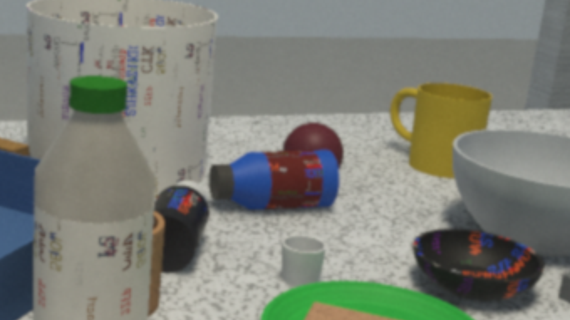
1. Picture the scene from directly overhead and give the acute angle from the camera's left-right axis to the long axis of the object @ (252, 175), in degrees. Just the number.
21
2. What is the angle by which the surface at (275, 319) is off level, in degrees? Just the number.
31
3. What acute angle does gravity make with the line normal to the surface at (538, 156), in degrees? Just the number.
76
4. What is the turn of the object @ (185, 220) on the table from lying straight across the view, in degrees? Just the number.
86
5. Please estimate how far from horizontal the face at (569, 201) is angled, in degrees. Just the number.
83
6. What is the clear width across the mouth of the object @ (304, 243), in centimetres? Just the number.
3
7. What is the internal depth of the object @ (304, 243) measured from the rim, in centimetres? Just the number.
2
